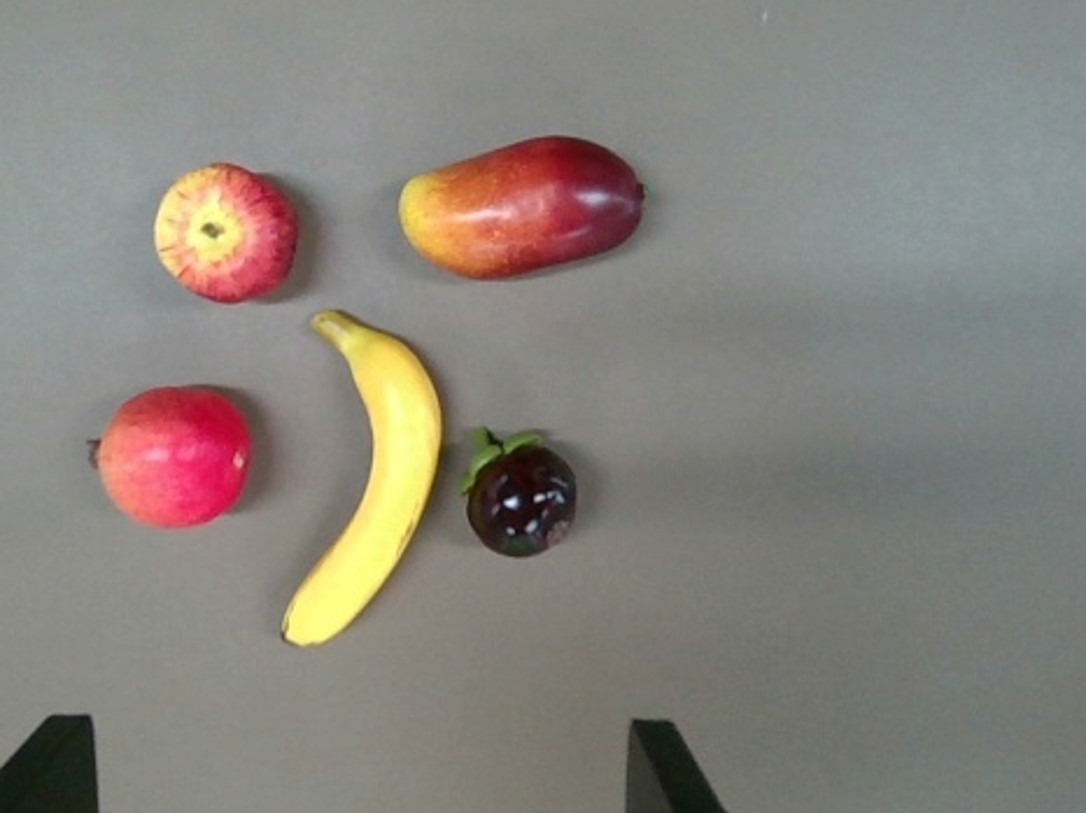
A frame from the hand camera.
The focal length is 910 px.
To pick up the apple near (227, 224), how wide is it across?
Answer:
6.8 cm.
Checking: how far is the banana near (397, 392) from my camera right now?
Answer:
48.2 cm.
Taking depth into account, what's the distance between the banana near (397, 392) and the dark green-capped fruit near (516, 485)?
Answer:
8.0 cm.
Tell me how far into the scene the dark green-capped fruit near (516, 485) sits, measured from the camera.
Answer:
46.8 cm.
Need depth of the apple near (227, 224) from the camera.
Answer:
44.3 cm.
